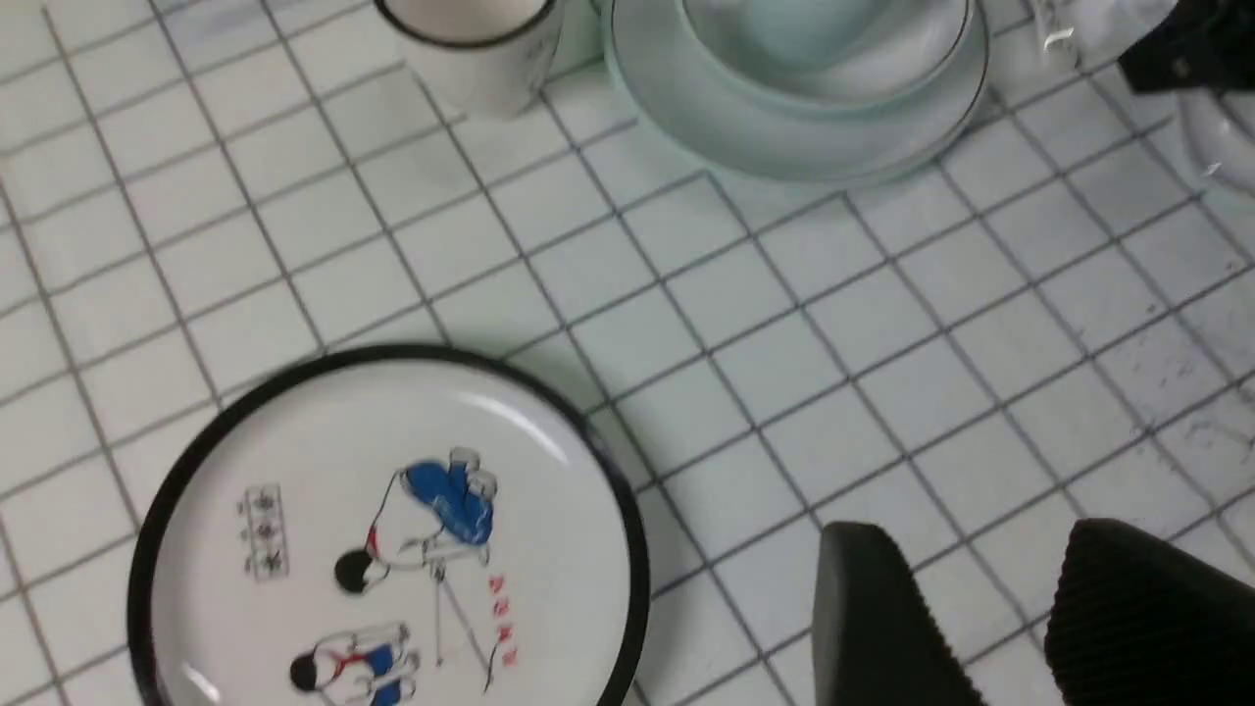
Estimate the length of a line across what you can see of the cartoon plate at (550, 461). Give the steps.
True size ≈ 18.6 cm
Edge pixels: (144, 524), (642, 524)
Size in the image = 642 − 144 = 498 px
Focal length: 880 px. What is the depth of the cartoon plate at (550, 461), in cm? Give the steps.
Depth = focal length × true size ÷ size in the image = 880 × 18.6 ÷ 498 = 32.9 cm
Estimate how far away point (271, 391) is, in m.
0.351
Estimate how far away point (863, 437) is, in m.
0.375
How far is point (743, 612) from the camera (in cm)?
34.9
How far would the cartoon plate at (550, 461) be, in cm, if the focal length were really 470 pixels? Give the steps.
Depth = focal length × true size ÷ size in the image = 470 × 18.6 ÷ 498 = 17.6 cm
